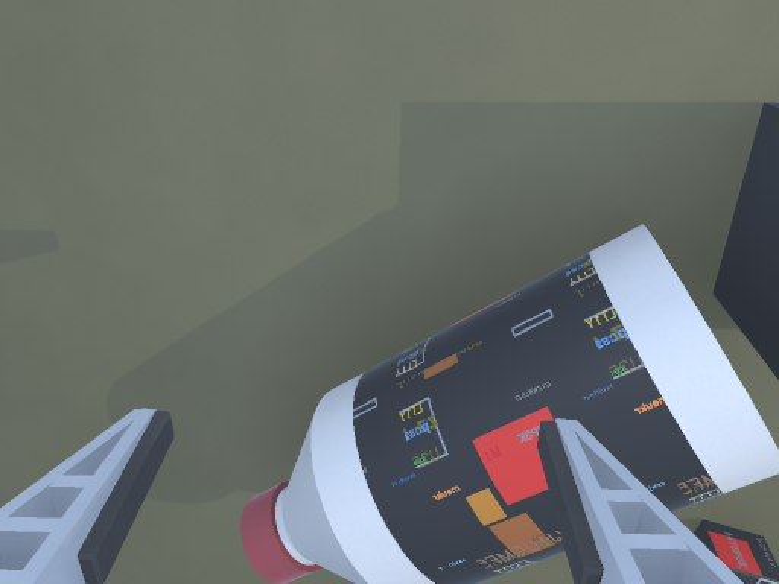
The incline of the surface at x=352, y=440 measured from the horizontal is 60°.
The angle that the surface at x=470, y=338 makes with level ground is 82°.
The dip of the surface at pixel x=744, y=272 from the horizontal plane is 90°.
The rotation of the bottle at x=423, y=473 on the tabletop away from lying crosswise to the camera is 35°.
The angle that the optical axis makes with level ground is 64°.
